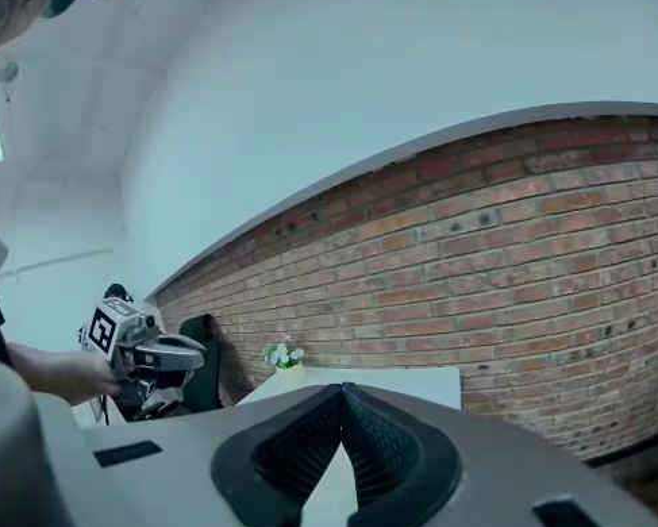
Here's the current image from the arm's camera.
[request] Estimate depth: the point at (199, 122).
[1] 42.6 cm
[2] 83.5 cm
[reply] [2] 83.5 cm
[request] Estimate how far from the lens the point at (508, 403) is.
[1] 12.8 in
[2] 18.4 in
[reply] [2] 18.4 in
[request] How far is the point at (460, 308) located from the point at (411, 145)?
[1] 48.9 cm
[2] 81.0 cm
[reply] [1] 48.9 cm
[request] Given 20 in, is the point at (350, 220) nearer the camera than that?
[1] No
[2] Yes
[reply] [1] No
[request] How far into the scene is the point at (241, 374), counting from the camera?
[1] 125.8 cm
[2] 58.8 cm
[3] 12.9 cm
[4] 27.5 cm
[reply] [1] 125.8 cm
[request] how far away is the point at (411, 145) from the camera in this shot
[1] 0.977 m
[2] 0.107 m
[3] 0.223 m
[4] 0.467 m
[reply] [4] 0.467 m
